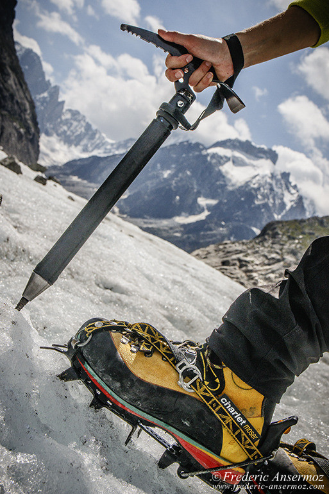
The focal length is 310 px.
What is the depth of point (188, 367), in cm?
40.3
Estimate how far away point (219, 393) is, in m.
0.402
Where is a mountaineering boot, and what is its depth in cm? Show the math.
Pixel: (177, 392)
Endpoints: (75, 336), (275, 448)
Size in the image = sqrt((275 - 75)**2 + (448 - 336)**2) = 229 px
Real size ~ 29.2 cm
Depth = focal length * real size / size in the image = 310 * 29.2 / 229 = 39.5 cm
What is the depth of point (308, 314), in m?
0.391
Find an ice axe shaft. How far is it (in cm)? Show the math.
Pixel: (126, 169)
Endpoints: (20, 309), (201, 61)
Size in the image = sqrt((201 - 20)**2 + (309 - 61)**2) = 307 px
Real size ~ 40.6 cm
Depth = focal length * real size / size in the image = 310 * 40.6 / 307 = 41.0 cm
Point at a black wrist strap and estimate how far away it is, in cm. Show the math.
Pixel: (235, 56)
Endpoints: (232, 86), (233, 33)
Size in the image = sqrt((233 - 232)**2 + (86 - 33)**2) = 53 px
Real size ~ 7.4 cm
Depth = focal length * real size / size in the image = 310 * 7.4 / 53 = 43.3 cm
